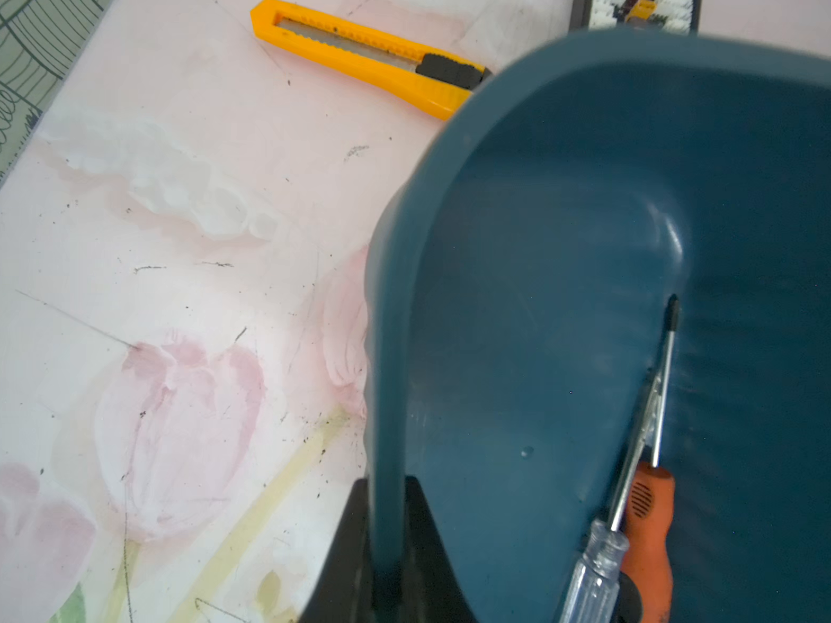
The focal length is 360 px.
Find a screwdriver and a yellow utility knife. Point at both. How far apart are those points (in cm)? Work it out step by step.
Screwdriver: pixel (651, 498), depth ≈ 16.7 cm
Yellow utility knife: pixel (425, 74), depth ≈ 20.4 cm
Gap across the image ≈ 23.1 cm
Depth gap = 20.4 - 16.7 = 3.7 cm
Distance = √(gap across the image² + depth gap²) = √(23.1² + 3.7²) = 23.4 cm
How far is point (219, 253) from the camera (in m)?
0.204
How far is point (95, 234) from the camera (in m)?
0.205
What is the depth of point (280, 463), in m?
0.191
